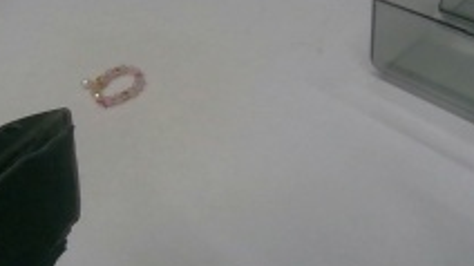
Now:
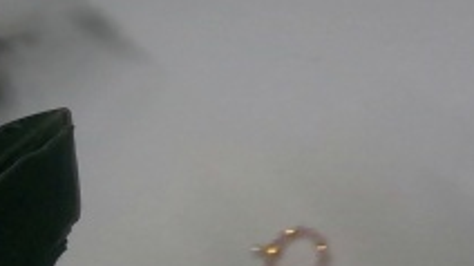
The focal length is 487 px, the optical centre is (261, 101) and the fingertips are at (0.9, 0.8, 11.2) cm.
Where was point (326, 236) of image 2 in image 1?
[144, 70]
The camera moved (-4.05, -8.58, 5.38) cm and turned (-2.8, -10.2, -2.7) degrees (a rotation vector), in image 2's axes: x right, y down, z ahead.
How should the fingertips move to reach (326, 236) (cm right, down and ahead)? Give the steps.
Match in image 1: (144, 70)
Lens distortion: small
Corrected for the turn = (144, 70) rotated by (2.8, 10.2, 2.7) degrees = (235, 44)
Disparity in y = 44 - 236 = -192 px
Pixels from centre = 44 - 101 = -57 px
Depth = (focal length * move down - pixels from centre * move ahead) / disparity = (487 * (-8.58) - (-57) * 5.38) / (-192) = (-4178.46 - (-306.66)) / (-192) = -3871.8 / (-192) = 20.2 cm
Right of the camera = (x - centre x) * depth / focal length = (326 - 261) * 20.2 / 487 = 2.7 cm
Down from the camera = (y - centre y) * depth / focal length = (236 - 101) * 20.2 / 487 = 5.6 cm
From the fingertips = (right, down, depth) - fingertips = (2.7, 5.6, 20.2) - (0.9, 0.8, 11.2) = (1.8, 4.8, 9.0) cm
Between the fingers? no
